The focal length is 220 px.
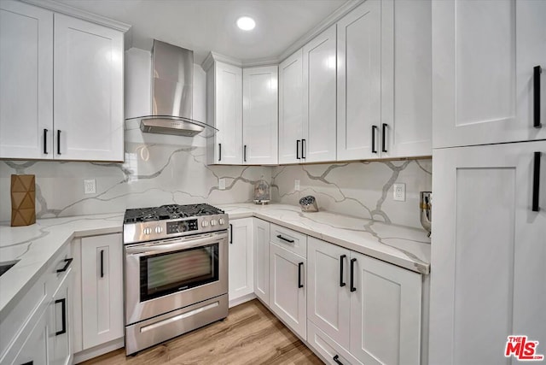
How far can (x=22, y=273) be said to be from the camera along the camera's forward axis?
809 millimetres

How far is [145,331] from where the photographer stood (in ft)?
5.28

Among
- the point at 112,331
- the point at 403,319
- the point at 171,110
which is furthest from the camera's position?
the point at 171,110

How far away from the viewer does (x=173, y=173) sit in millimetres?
2340

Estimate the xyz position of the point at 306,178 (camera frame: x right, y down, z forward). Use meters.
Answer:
(0.37, -0.05, 2.43)

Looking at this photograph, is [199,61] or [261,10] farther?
[199,61]

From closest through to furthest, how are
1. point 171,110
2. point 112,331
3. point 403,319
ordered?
point 403,319 → point 112,331 → point 171,110

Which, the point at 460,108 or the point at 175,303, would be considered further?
the point at 175,303

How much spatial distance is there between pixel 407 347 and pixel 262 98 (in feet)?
7.32

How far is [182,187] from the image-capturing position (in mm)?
2389

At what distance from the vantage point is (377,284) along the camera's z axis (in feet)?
3.67

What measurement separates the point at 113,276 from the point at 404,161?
2200 mm

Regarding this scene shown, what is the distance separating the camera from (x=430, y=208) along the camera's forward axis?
1296 millimetres

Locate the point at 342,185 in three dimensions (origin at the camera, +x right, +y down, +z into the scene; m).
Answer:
(0.64, 0.03, 2.03)

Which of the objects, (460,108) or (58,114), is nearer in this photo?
(460,108)

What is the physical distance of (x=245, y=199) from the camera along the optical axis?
280 centimetres

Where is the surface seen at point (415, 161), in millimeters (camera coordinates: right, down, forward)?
(967, -145, 1512)

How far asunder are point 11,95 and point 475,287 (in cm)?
268

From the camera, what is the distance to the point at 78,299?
4.72 feet

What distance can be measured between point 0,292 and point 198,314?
1374 millimetres

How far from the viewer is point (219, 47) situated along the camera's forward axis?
2.11m

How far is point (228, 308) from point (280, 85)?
220cm

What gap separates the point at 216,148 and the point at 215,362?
1.75 m
